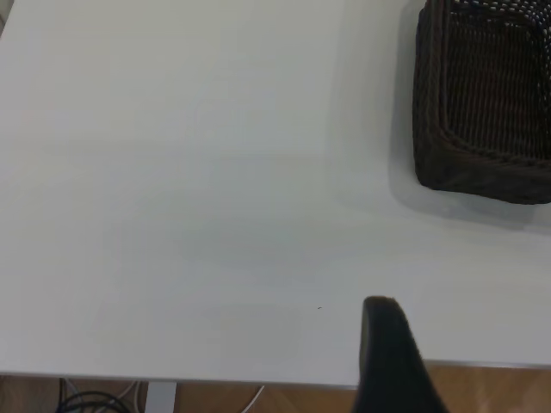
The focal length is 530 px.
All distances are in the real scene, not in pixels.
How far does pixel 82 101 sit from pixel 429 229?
0.38 m

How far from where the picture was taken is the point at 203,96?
57.4 centimetres

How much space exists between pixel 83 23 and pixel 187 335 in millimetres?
381

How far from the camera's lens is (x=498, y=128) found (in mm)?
558

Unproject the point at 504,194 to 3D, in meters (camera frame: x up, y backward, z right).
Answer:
(0.018, -0.519, 0.217)

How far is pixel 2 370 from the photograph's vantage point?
0.44m

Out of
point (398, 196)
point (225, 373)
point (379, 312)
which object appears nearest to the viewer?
point (379, 312)

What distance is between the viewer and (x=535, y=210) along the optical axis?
21.49 inches

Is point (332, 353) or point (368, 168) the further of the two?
point (368, 168)

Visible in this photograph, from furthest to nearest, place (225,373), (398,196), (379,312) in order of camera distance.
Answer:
(398,196)
(225,373)
(379,312)

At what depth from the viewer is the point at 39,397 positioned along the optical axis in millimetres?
1216

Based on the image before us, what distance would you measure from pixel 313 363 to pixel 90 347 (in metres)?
0.19

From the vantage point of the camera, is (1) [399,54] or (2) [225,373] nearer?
(2) [225,373]

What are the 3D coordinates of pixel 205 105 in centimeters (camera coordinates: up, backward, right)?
(11.6, -56.9, -8.2)

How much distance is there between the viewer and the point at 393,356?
97 millimetres

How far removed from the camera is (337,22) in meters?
0.64

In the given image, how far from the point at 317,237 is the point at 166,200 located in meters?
0.15

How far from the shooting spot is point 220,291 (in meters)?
0.48

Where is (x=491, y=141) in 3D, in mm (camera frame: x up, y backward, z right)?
(74, -549, 217)

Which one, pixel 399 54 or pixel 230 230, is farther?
pixel 399 54

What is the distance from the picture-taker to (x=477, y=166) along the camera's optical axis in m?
0.45

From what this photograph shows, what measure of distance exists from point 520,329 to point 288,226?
232 mm

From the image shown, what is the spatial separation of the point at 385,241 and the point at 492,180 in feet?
0.37
